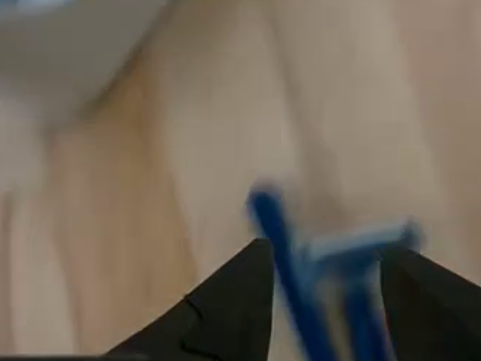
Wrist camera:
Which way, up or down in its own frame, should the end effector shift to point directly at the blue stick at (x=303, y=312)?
down
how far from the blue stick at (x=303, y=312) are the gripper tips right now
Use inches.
1.9
